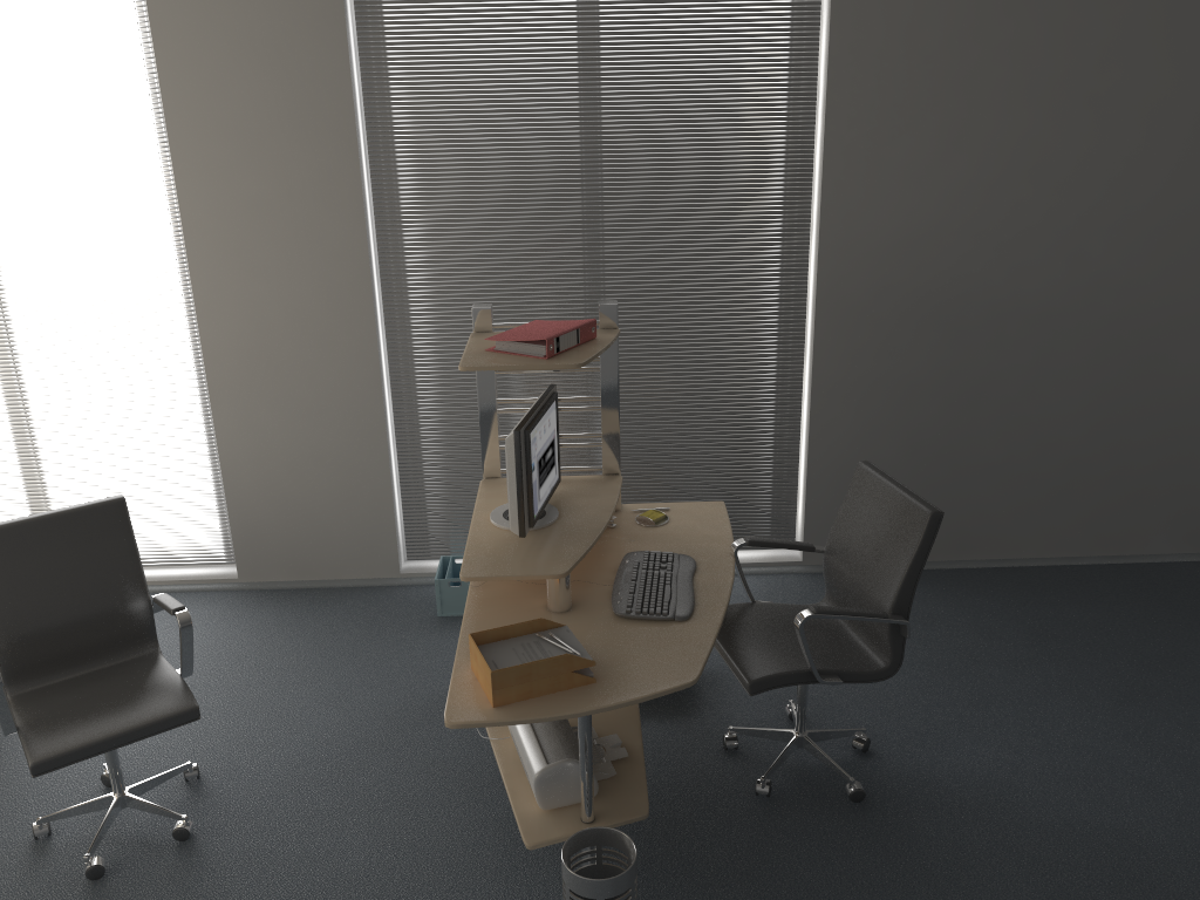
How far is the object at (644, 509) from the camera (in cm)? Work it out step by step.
Edge pixels: (634, 511), (670, 511)
Actual size ~ 14.2 cm
Size in pixels = 670 - 634 = 36 px
Focal length ~ 1040 px
Depth = focal length * actual size / size in pixels = 1040 * 14.2 / 36 = 410.2 cm
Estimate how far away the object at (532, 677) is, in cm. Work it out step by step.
Edge pixels: (477, 680), (594, 681)
Actual size ~ 34.0 cm
Size in pixels = sqrt((594 - 477)**2 + (681 - 680)**2) = 117 px
Depth = focal length * actual size / size in pixels = 1040 * 34.0 / 117 = 302.2 cm
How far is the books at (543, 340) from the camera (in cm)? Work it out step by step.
Edge pixels: (490, 339), (596, 336)
Actual size ~ 37.1 cm
Size in pixels = sqrt((596 - 490)**2 + (339 - 336)**2) = 106 px
Depth = focal length * actual size / size in pixels = 1040 * 37.1 / 106 = 364.0 cm
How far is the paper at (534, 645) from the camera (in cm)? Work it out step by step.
Edge pixels: (481, 653), (579, 642)
Actual size ~ 28.5 cm
Size in pixels = sqrt((579 - 481)**2 + (653 - 642)**2) = 99 px
Depth = focal length * actual size / size in pixels = 1040 * 28.5 / 99 = 299.4 cm
